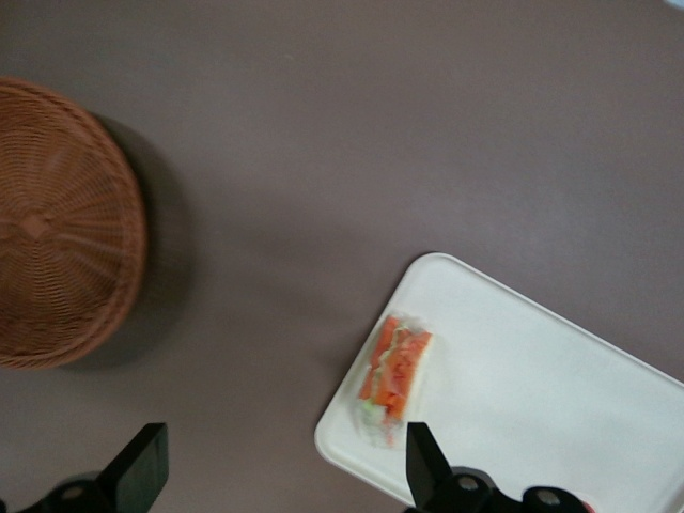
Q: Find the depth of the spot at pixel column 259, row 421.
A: 47.1cm
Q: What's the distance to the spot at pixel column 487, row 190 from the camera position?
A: 41.5cm
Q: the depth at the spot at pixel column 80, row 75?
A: 43.9cm
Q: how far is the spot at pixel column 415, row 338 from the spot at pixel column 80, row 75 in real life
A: 45.1cm
